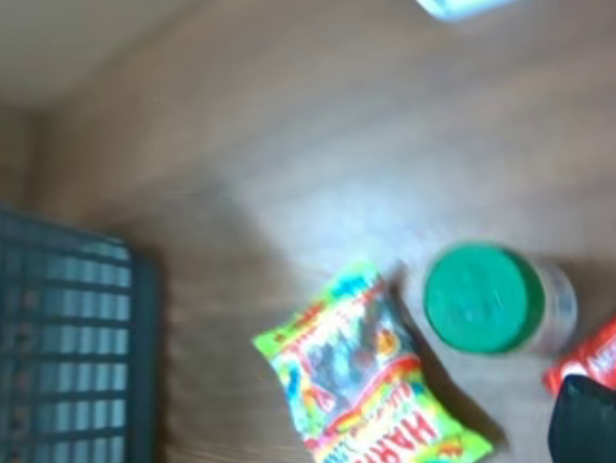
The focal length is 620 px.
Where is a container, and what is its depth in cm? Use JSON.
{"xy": [498, 293], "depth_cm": 35.2}
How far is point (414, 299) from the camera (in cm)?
48.2
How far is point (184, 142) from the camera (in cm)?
73.7
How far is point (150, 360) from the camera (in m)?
0.681
